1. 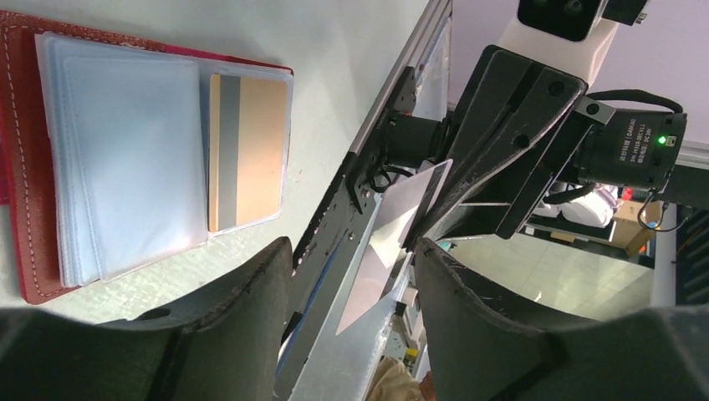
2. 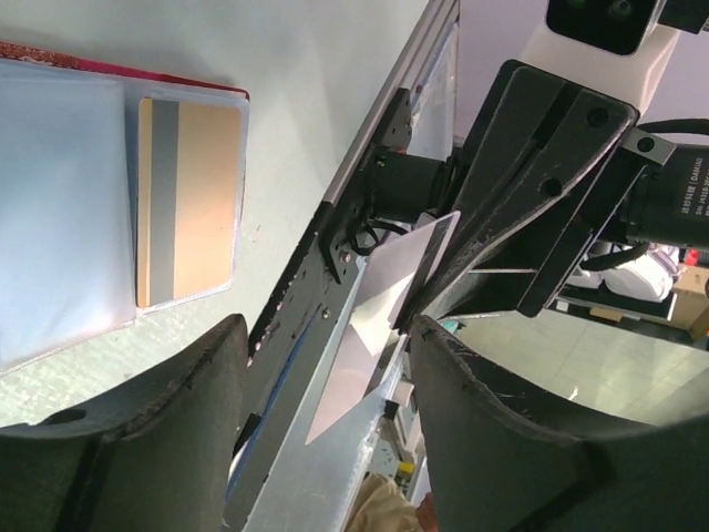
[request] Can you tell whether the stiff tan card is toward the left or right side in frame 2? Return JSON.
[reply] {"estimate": "left"}
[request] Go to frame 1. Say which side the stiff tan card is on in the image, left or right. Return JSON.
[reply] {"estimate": "left"}
